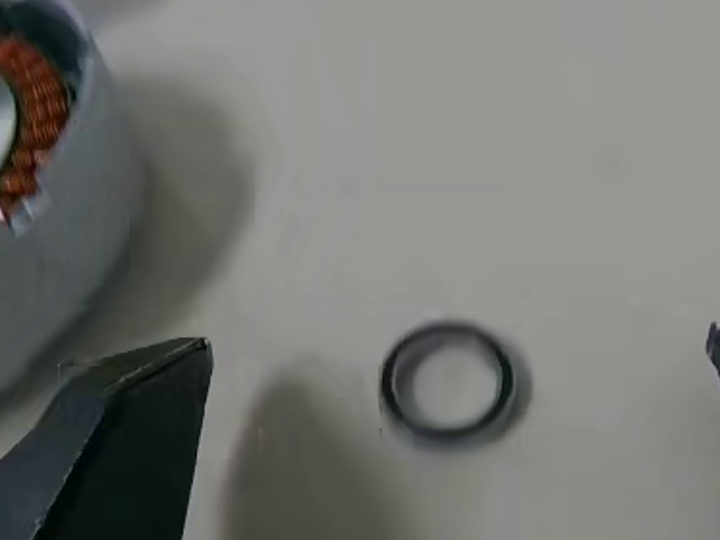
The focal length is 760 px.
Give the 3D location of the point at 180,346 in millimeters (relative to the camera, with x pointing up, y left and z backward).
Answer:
(-9, 21, -92)

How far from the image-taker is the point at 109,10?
0.594 feet

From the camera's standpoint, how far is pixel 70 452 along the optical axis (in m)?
0.066

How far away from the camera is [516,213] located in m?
0.125

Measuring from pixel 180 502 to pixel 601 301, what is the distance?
0.215 feet

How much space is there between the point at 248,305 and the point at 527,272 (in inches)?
1.75

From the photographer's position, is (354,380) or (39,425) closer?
(39,425)

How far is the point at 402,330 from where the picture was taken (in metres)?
0.115

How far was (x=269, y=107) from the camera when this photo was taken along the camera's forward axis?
0.150m

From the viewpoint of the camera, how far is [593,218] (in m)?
0.122

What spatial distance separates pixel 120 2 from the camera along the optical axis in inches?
7.16

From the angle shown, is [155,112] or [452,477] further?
[155,112]

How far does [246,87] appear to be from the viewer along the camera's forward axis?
15.5 cm

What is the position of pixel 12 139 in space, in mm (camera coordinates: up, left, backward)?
(21, 57, -126)

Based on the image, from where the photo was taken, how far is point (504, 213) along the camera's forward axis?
125 millimetres

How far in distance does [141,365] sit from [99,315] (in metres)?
0.046

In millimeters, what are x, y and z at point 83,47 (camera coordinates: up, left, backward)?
(39, 48, -132)

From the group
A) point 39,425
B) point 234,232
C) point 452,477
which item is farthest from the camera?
point 234,232

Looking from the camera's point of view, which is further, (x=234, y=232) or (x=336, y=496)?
(x=234, y=232)

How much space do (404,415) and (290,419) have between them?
0.016 meters

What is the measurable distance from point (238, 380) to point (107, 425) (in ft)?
0.146

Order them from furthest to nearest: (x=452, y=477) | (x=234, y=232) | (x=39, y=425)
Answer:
1. (x=234, y=232)
2. (x=452, y=477)
3. (x=39, y=425)

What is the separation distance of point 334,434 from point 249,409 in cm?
1.4
